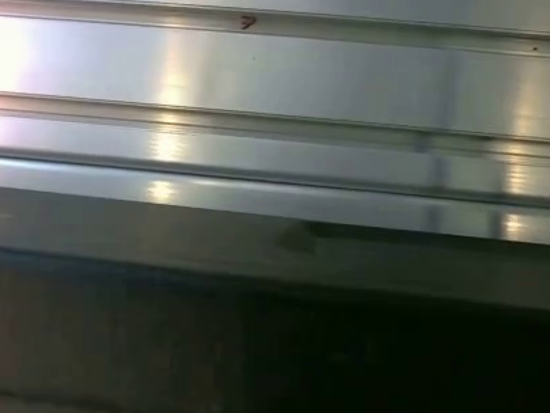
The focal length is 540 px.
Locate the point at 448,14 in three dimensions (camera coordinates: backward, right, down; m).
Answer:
(-0.201, 0.066, -0.073)

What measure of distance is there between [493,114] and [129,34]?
14.4 cm

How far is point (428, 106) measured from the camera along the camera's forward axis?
20.4 centimetres

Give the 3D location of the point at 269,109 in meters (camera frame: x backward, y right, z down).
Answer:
(-0.207, -0.002, -0.038)

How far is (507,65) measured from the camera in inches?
7.91

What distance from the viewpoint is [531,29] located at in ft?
0.653

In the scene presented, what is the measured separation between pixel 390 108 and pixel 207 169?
74 mm

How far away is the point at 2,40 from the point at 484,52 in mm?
189

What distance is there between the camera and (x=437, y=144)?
0.671ft

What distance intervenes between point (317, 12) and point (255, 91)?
0.126ft

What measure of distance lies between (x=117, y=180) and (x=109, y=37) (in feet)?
0.185

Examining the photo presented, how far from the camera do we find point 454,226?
8.04 inches

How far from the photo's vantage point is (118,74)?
20.9 centimetres

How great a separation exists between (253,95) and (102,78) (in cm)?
6.0

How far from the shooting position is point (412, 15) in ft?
0.664

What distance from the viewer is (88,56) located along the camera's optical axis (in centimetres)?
21.0

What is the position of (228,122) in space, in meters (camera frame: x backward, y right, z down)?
(-0.211, -0.018, -0.033)

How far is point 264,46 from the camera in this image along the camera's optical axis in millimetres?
207
